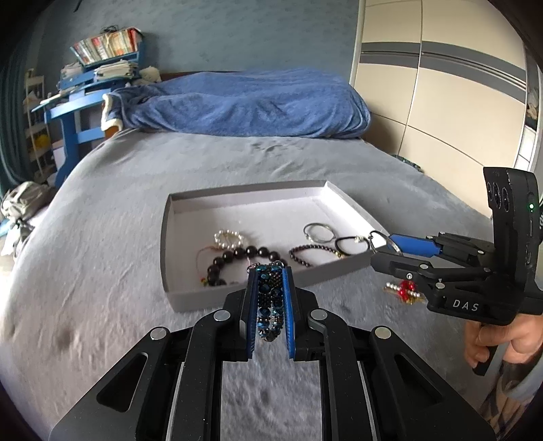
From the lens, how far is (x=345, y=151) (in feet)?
2.574

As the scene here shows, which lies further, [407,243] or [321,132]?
[321,132]

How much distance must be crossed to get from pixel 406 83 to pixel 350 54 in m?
0.776

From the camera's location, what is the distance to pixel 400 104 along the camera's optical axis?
3.975 feet

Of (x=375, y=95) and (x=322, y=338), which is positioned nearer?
(x=322, y=338)

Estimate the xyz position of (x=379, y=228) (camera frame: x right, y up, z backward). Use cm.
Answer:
(16.4, -0.7, -28.6)

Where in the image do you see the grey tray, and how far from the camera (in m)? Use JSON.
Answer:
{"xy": [189, 300], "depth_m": 0.173}

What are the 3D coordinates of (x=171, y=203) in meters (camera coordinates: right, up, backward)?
(-0.155, 0.032, -0.295)

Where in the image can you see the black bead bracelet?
[237,255]

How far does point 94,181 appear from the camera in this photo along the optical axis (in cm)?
36.9

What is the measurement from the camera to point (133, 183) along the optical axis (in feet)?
1.284

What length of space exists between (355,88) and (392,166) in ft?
4.914

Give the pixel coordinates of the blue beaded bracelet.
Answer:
[269, 301]

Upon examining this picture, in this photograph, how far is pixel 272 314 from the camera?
0.336ft

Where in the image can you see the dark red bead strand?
(307, 253)

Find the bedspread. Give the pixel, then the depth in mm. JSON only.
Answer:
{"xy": [101, 271], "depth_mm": 196}

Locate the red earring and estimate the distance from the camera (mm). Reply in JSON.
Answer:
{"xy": [405, 292], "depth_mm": 222}

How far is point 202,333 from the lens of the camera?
0.062 m

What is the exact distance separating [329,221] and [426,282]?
0.231 m

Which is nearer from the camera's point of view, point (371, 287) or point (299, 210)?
point (371, 287)

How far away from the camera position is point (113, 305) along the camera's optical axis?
0.547ft

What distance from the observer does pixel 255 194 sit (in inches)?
13.97

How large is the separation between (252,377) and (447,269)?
0.176m
